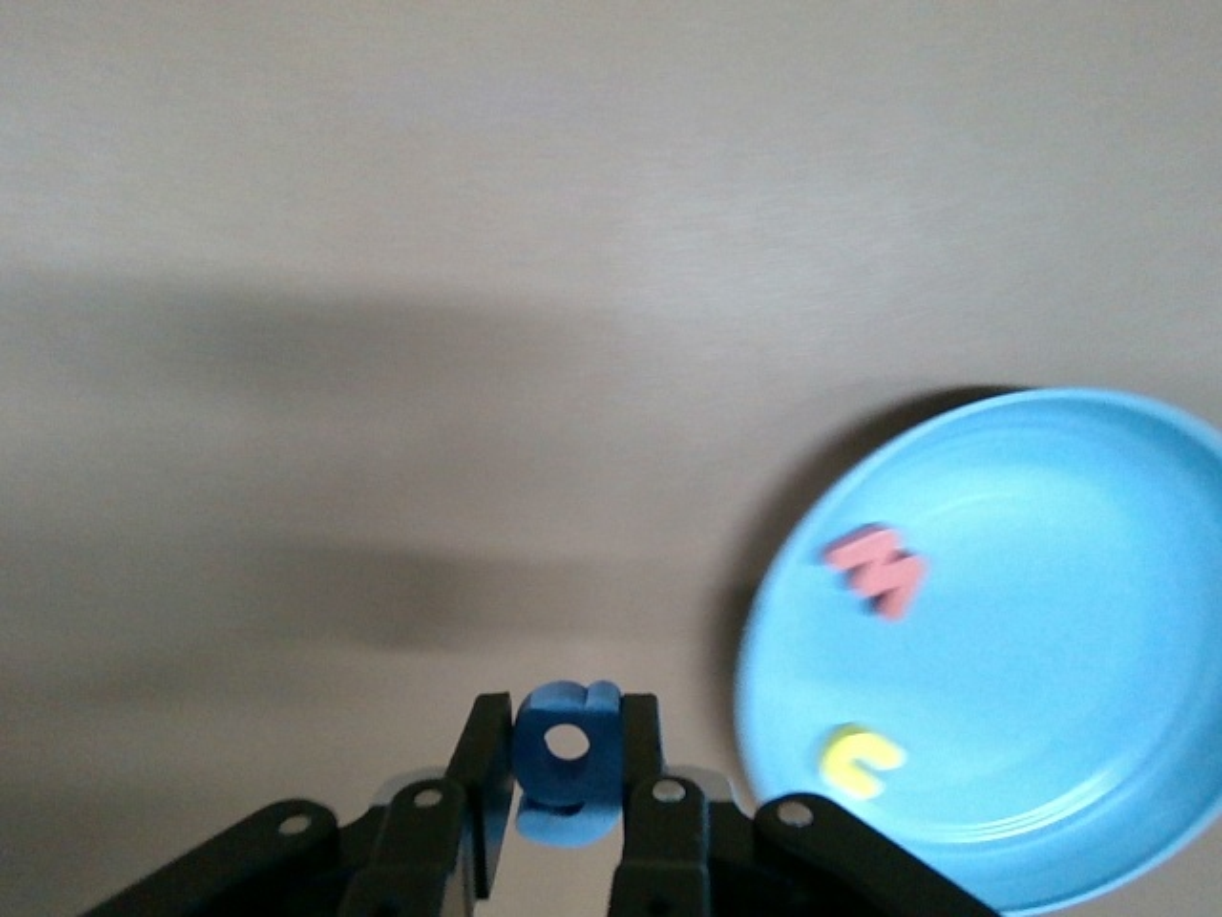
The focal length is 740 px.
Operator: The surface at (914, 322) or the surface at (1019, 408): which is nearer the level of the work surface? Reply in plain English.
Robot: The surface at (914, 322) is lower.
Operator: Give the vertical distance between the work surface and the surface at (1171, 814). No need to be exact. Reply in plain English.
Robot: It's 21 mm up.
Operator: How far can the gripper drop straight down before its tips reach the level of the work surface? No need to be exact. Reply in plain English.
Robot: The drop is 93 mm.
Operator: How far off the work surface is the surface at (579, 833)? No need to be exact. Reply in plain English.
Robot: It's 118 mm up.
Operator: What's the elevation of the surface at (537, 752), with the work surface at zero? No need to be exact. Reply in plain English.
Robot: Its height is 113 mm.
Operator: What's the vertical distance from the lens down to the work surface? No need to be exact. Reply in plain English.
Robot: The camera is at 241 mm.
